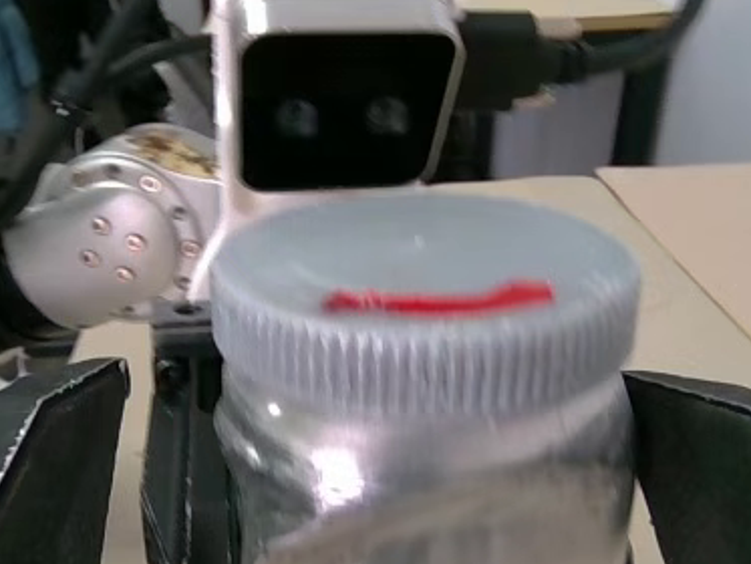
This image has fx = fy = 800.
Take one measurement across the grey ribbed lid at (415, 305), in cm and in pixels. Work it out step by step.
Real size ≈ 4.9 cm
Endpoints: (212, 305), (637, 305)
Apparent size = 637 - 212 = 425 px
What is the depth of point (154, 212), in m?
0.264
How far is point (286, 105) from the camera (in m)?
0.140
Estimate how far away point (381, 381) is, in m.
0.080
